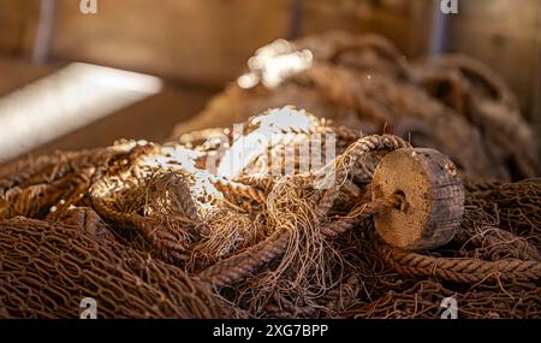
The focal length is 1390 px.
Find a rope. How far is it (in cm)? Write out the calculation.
Position in the image: (247, 261)
Opposite edges: (206, 282), (289, 238)
Span in pixels = √((289 - 206)² + (282 - 238)²) = 94 px
Actual span ≈ 9.3 cm
Distance from the camera = focal length × actual span / span in pixels = 1390 × 9.3 / 94 = 137.5 cm
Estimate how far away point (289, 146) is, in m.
1.600
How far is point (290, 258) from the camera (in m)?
1.415
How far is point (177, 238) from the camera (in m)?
1.435
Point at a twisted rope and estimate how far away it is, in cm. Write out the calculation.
Position in the image: (361, 214)
Opposite edges: (321, 232), (402, 196)
Span in pixels = √((402 - 321)² + (232 - 196)²) = 89 px
Actual span ≈ 9.2 cm
Distance from the camera = focal length × actual span / span in pixels = 1390 × 9.2 / 89 = 143.7 cm
